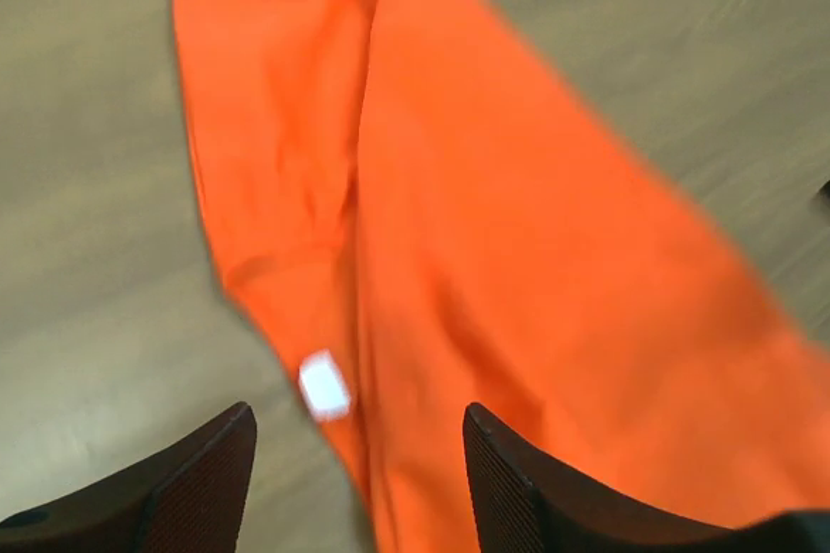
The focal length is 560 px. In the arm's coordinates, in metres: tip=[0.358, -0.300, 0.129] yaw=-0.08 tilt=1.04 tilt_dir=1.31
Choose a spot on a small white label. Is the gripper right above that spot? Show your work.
Small white label: at (324, 389)
Going straight down, the gripper lands at: (297, 421)
Error right in the image ≈ 0.010 m
Error up in the image ≈ 0.014 m
Image right, in the arm's axes = (cos(yaw), sin(yaw)) = (cos(-0.08), sin(-0.08)) = (0.997, -0.080)
Image up, in the arm's axes = (-sin(yaw), cos(yaw)) = (0.080, 0.997)
Move = error right · image right + error up · image up = 0.010 · (0.997, -0.080) + 0.014 · (0.080, 0.997) = (0.011, 0.013) m
Goal = tip + move = (0.358, -0.300) + (0.011, 0.013) = (0.369, -0.287) m
Length of the move = √(0.011² + 0.013²) = 0.017 m
Lined up (within 0.02 m)? 0.017 < 0.02, so yes
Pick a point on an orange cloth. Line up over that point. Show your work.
Orange cloth: at (422, 213)
Going straight down, the gripper lands at: (297, 421)
Error right in the image ≈ 0.056 m
Error up in the image ≈ 0.098 m
Image right, in the arm's axes = (cos(yaw), sin(yaw)) = (cos(-0.08), sin(-0.08)) = (0.997, -0.080)
Image up, in the arm's axes = (-sin(yaw), cos(yaw)) = (0.080, 0.997)
Move = error right · image right + error up · image up = 0.056 · (0.997, -0.080) + 0.098 · (0.080, 0.997) = (0.064, 0.093) m
Goal = tip + move = (0.358, -0.300) + (0.064, 0.093) = (0.422, -0.207) m
Length of the move = √(0.064² + 0.093²) = 0.113 m
Lined up before the move (within 0.02 m)? 0.113 ≥ 0.02, so no
